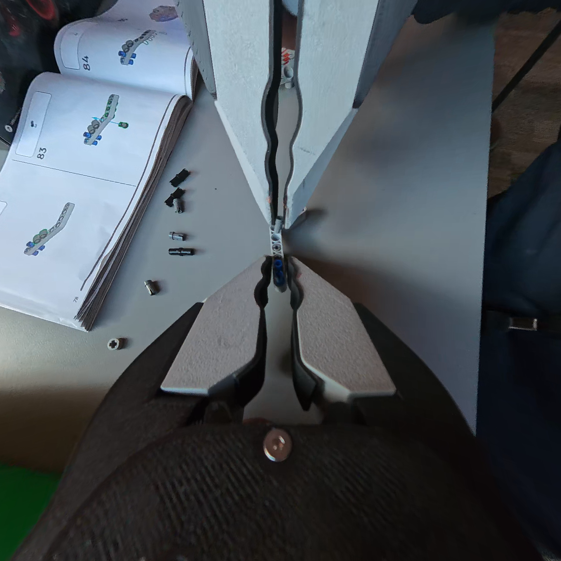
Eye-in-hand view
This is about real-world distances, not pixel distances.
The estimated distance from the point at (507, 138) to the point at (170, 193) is 61 in.
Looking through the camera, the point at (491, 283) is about 7 in away.
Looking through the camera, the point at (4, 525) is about 4 in away.
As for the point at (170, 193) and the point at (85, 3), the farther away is the point at (85, 3).
